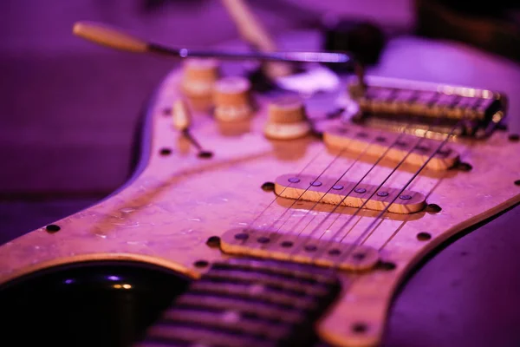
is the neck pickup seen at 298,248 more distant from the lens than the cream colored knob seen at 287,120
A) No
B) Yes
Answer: A) No
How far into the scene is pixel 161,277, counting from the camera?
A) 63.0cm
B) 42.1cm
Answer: B) 42.1cm
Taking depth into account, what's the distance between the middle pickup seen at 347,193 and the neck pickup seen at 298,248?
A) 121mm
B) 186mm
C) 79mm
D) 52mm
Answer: D) 52mm
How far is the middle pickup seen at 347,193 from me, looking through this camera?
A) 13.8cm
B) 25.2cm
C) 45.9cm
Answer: C) 45.9cm
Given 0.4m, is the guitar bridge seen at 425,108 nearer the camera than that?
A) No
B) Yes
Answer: A) No
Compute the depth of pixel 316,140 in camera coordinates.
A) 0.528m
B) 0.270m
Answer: A) 0.528m
